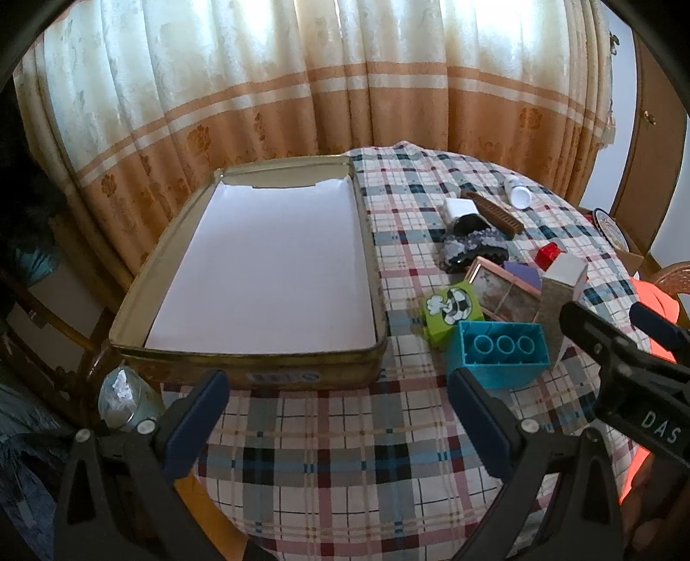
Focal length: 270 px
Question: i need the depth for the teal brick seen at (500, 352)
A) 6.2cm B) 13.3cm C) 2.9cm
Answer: B)

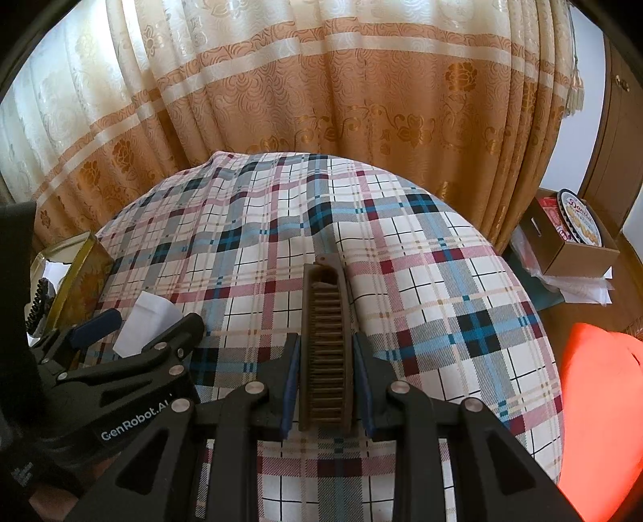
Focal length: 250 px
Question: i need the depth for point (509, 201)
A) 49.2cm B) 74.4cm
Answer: A)

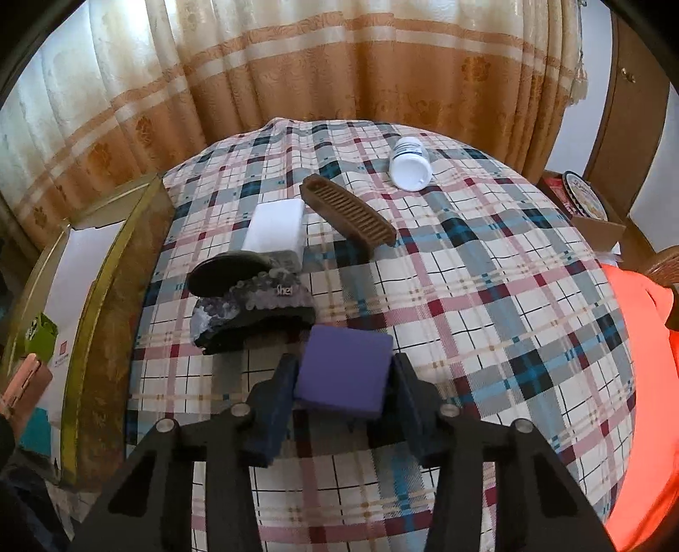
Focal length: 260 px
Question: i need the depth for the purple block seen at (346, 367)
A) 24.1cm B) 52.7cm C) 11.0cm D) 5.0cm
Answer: C)

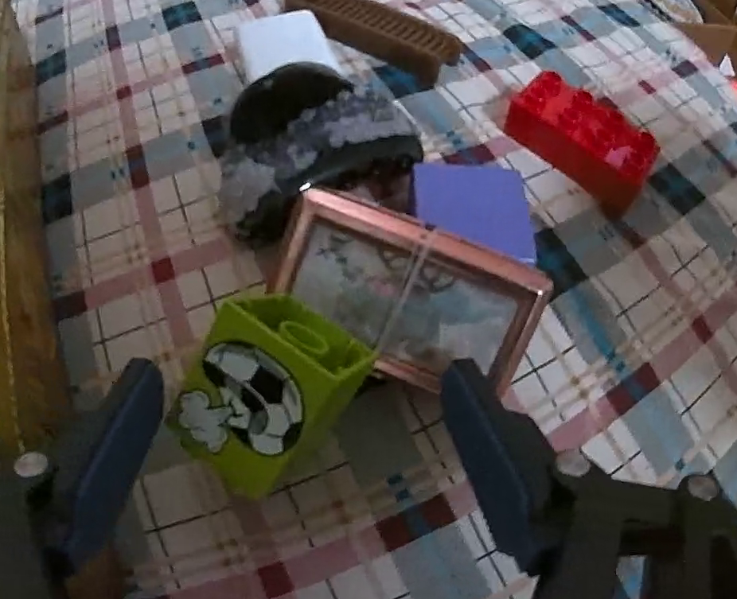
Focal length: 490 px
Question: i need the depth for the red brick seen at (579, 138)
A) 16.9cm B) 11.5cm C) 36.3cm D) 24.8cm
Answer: A)

